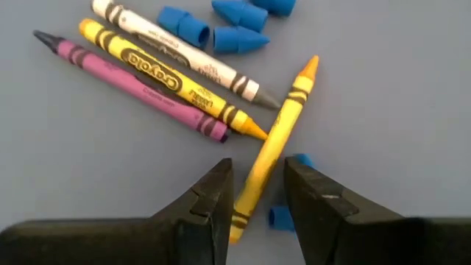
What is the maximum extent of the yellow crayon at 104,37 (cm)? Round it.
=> Approximately 9 cm.
